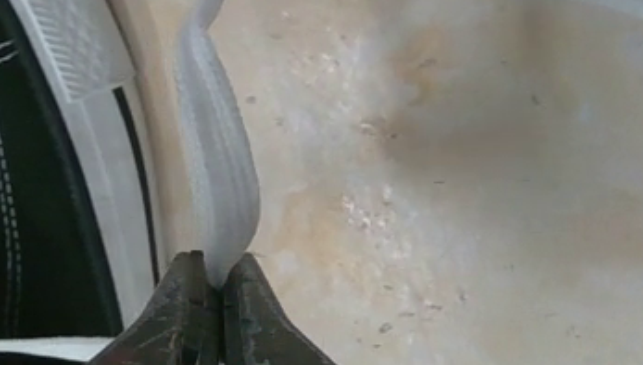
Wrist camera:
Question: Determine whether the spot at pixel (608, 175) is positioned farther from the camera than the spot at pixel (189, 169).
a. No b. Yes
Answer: a.

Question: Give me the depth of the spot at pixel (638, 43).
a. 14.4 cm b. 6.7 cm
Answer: a.

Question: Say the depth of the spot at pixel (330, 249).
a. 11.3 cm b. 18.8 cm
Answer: b.

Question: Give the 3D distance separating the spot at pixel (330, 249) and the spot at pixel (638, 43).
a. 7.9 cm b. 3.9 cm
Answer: a.

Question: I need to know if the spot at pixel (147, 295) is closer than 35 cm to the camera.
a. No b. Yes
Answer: b.

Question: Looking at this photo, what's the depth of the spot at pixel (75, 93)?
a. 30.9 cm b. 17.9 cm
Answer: b.

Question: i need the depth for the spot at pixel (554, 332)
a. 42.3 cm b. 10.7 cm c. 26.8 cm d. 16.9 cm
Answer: d.

